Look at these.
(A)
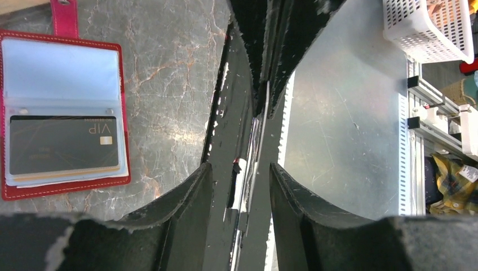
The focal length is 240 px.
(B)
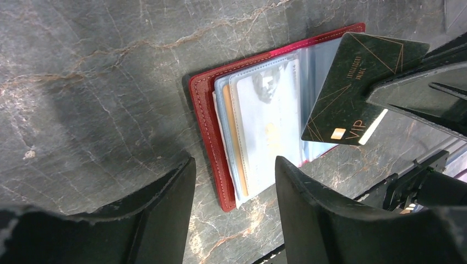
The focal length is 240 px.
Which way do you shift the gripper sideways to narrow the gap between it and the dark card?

Right

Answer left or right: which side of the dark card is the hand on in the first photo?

Right

